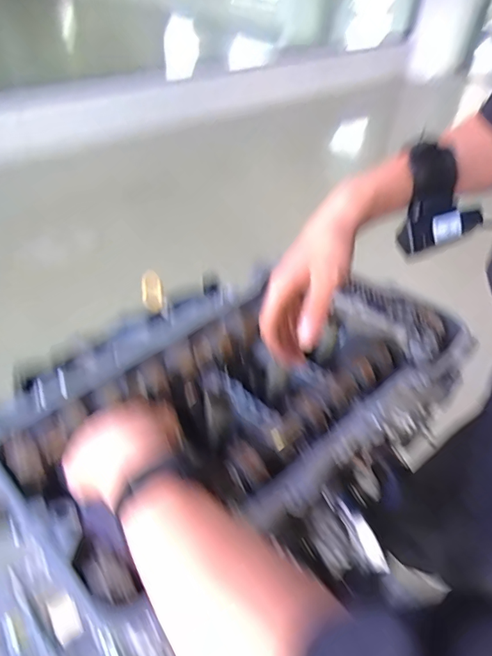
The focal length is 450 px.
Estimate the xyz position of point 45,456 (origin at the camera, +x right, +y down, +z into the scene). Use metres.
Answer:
(-0.178, 0.115, 0.394)

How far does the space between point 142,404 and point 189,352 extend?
4.66 inches

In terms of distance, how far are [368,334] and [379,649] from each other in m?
0.413

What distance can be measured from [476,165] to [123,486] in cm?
37.0

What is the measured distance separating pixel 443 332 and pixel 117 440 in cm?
40.2

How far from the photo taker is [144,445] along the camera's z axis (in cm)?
37.7

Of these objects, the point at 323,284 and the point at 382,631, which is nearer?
the point at 382,631

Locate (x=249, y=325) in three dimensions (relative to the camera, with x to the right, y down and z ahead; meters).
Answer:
(0.003, -0.003, 0.539)

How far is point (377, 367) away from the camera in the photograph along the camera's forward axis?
1.666 feet

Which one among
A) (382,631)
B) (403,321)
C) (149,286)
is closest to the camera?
(382,631)

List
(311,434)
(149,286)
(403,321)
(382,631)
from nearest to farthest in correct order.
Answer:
(382,631) < (311,434) < (403,321) < (149,286)

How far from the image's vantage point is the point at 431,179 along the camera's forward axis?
392mm

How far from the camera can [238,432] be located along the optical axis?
0.412 meters

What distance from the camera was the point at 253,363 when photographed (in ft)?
1.815

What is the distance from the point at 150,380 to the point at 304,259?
0.642 feet

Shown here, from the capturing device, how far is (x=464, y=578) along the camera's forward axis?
17.26 inches

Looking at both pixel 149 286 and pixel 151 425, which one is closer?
pixel 151 425

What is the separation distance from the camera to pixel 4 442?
40.0cm

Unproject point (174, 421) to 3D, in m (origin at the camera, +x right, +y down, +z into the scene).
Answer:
(-0.063, 0.082, 0.391)

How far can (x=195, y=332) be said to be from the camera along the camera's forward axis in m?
0.531

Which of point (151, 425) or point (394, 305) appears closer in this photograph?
point (151, 425)

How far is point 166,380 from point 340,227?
0.739 ft

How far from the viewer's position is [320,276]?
1.246 ft
